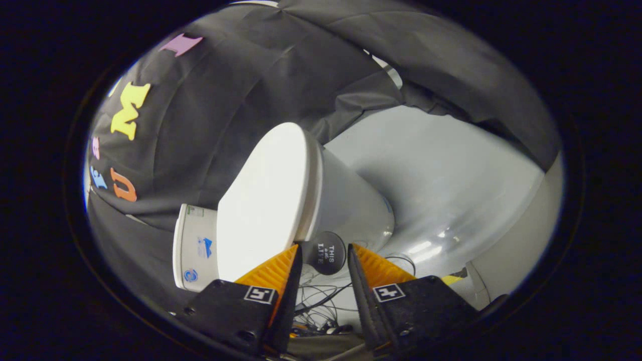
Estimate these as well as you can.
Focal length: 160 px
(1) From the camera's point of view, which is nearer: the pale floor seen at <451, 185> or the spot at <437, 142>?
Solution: pale floor seen at <451, 185>
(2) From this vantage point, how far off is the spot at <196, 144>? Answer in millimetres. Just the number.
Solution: 668
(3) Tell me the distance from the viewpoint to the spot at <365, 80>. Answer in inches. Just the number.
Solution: 23.6
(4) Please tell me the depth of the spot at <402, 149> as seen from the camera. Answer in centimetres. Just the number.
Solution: 44.6
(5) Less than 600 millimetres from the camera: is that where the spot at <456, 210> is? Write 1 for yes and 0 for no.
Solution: 1
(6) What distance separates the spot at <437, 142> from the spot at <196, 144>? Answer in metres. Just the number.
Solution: 1.095
